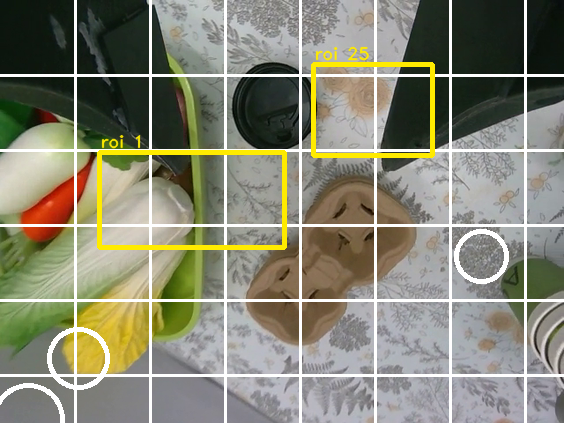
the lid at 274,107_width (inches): 3.6
